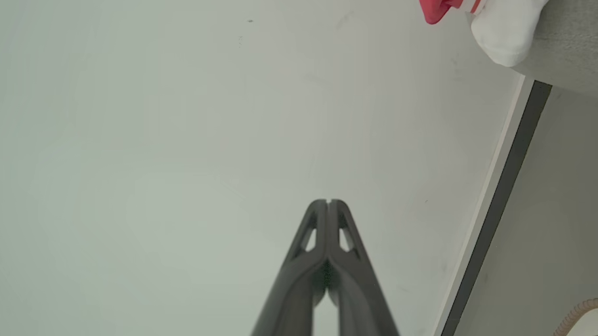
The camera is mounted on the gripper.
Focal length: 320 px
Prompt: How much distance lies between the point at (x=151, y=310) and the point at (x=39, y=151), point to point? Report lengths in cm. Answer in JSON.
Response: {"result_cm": 46.3}

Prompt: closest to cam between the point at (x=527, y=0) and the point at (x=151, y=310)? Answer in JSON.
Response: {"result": "point at (x=527, y=0)"}

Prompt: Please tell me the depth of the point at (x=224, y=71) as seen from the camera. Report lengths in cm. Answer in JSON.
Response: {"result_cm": 61.4}

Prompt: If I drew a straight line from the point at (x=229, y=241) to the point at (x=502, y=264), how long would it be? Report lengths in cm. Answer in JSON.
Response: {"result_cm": 65.5}

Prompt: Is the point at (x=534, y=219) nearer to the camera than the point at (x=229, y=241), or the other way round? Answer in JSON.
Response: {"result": "point at (x=534, y=219)"}

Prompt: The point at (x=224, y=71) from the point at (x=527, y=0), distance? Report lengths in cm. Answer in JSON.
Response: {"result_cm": 50.8}

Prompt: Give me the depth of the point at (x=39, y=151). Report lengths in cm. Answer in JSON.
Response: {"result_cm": 67.6}

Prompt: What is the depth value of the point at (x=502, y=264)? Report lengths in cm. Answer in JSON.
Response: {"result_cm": 70.8}

